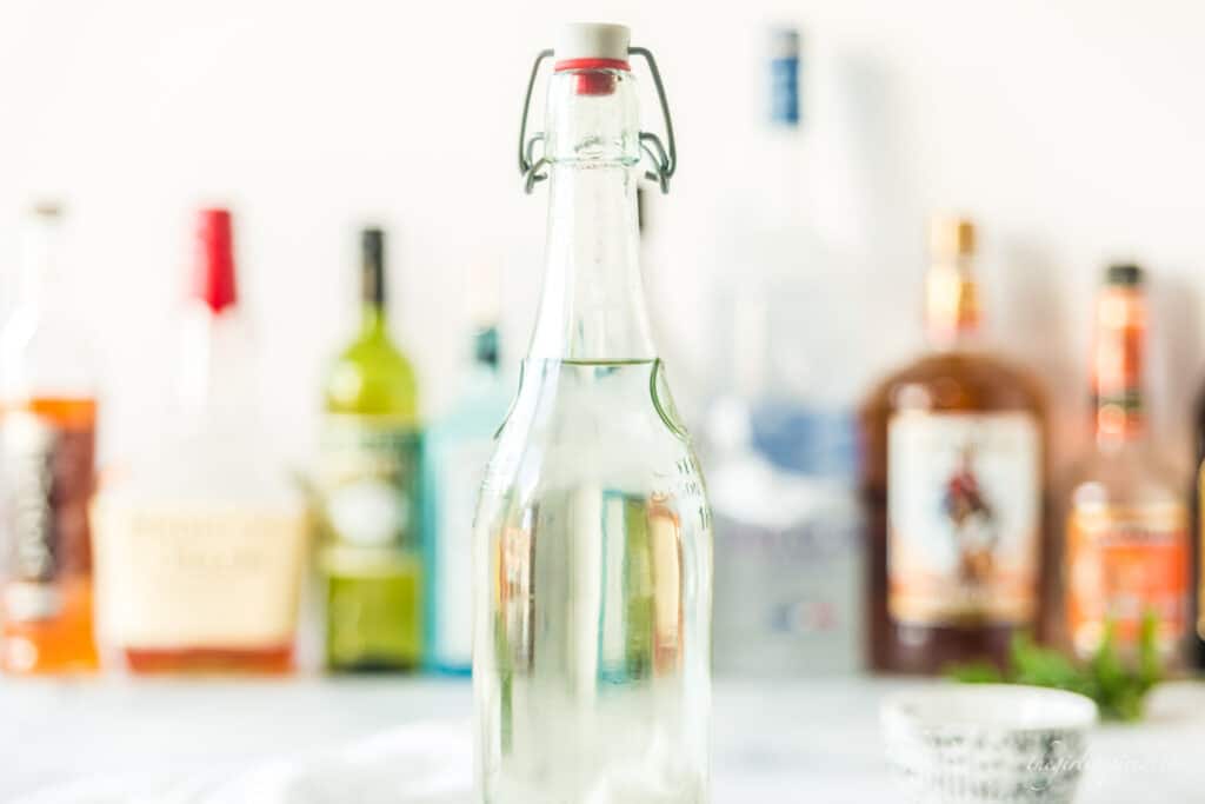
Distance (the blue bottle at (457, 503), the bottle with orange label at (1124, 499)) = 0.4 m
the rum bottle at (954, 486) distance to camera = 1.3 m
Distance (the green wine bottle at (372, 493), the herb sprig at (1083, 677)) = 0.4 m
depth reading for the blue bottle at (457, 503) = 1.3 m
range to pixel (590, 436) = 1.0 m
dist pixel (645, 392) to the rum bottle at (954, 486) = 0.3 m
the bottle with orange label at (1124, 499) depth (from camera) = 1.3 m
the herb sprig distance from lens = 1.2 m
